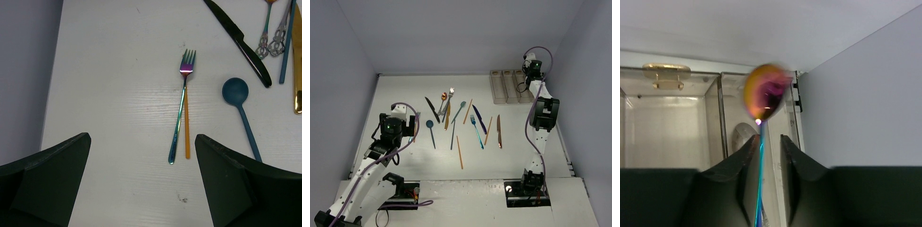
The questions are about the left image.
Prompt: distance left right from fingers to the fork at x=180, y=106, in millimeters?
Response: 60 mm right

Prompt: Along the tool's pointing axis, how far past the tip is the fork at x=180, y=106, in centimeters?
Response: 13.6 cm

